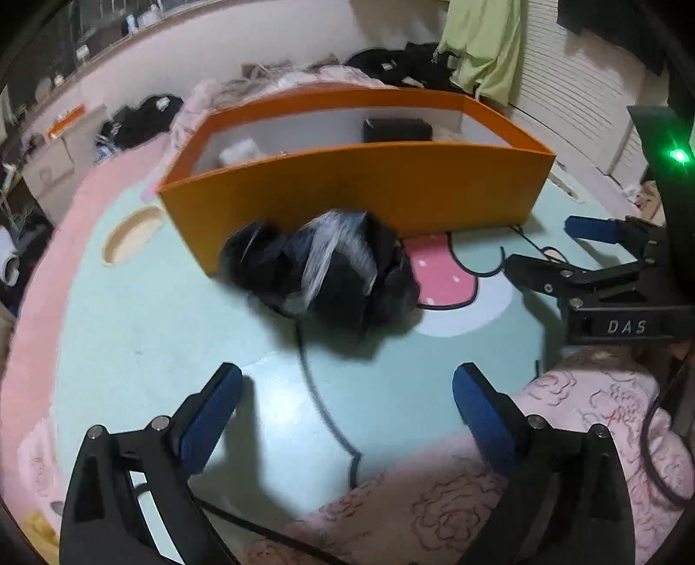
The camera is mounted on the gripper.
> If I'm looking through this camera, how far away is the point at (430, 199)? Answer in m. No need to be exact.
approximately 0.15 m
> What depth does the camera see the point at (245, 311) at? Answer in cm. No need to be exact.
approximately 15 cm
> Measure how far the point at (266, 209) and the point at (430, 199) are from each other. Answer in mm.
approximately 95 mm
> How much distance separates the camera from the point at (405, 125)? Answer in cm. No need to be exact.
approximately 19 cm
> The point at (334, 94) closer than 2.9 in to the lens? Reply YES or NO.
NO
